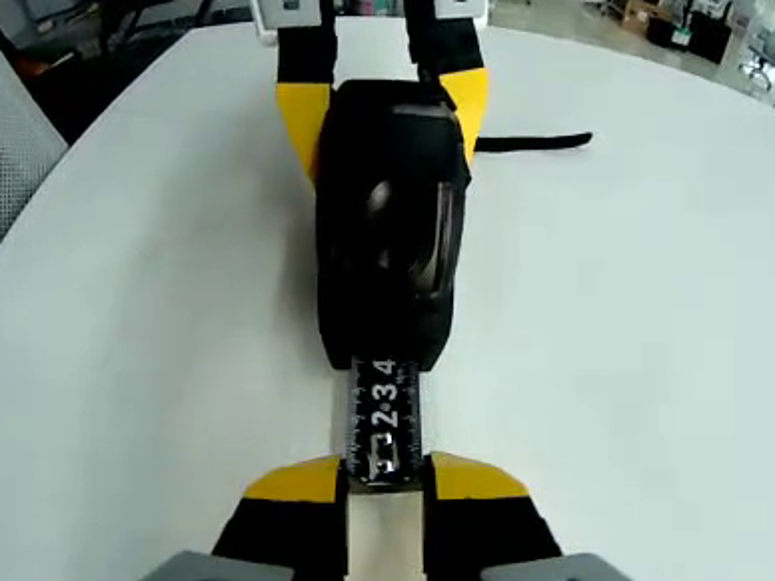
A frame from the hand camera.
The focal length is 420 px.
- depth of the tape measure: 12.0 cm
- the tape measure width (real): 2.2 cm
